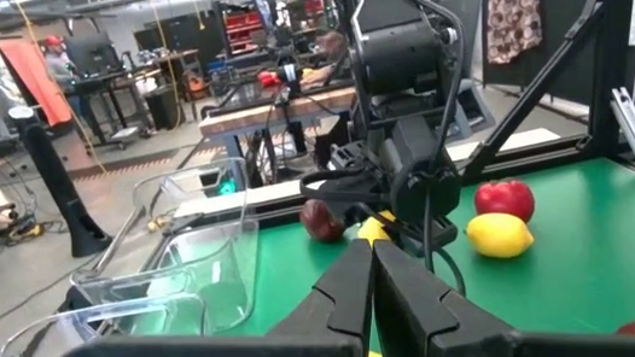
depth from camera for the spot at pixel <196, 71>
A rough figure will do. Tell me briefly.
Close to 5.0 m.

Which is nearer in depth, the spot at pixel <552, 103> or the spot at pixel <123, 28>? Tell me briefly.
The spot at pixel <552, 103> sits closer.

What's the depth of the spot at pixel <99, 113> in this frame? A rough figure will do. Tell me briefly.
I'd estimate 4.8 m.

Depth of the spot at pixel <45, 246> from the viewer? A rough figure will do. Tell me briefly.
3.0 m, roughly.

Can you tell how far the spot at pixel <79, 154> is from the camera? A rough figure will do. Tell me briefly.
I'd say 5.1 m.

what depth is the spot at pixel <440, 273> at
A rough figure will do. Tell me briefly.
Close to 0.4 m.

